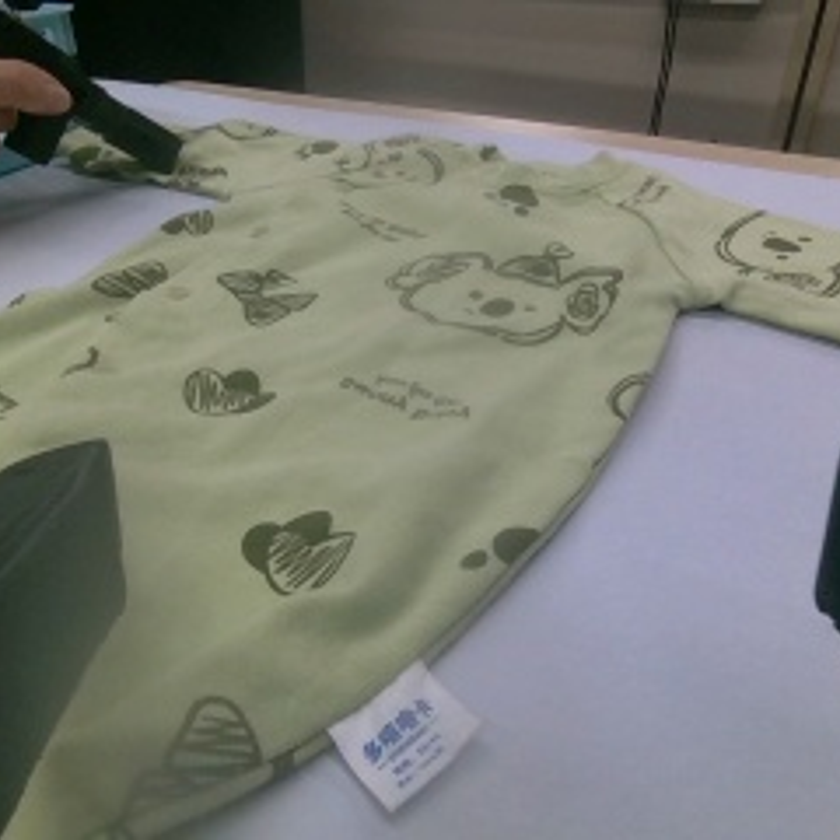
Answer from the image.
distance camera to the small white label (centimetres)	15.3
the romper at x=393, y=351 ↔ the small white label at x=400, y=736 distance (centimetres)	14.8
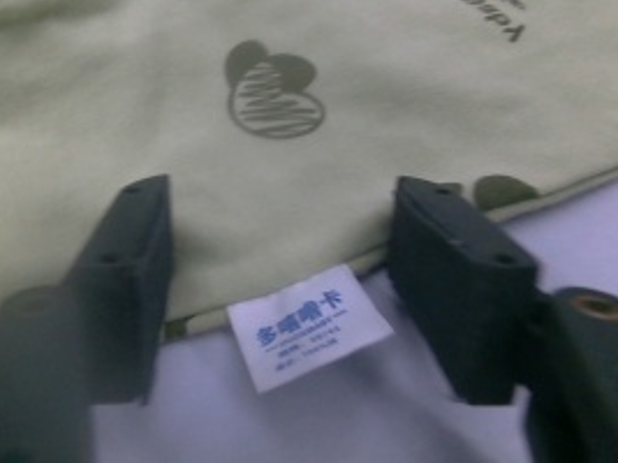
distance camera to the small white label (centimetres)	8.1
